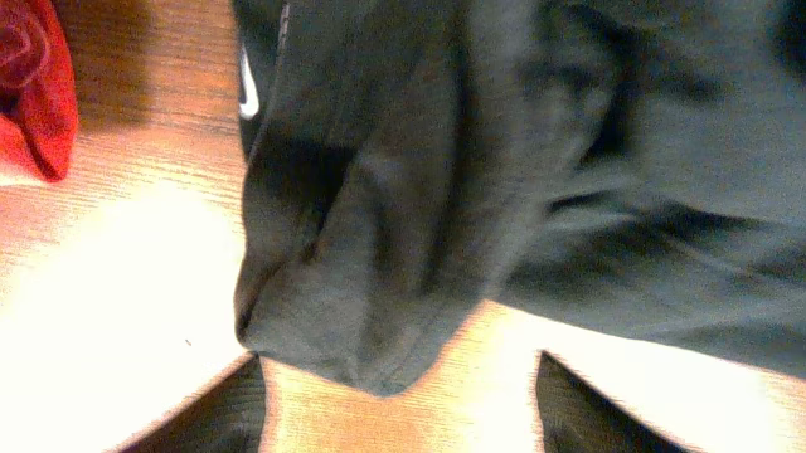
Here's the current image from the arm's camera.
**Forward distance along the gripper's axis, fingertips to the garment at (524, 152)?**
53 millimetres

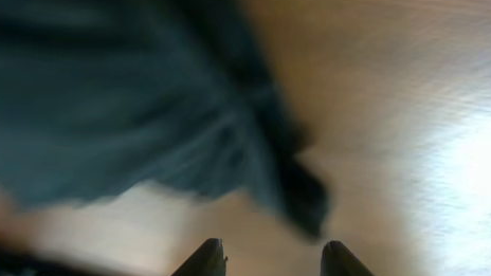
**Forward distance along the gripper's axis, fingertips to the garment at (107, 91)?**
138 millimetres

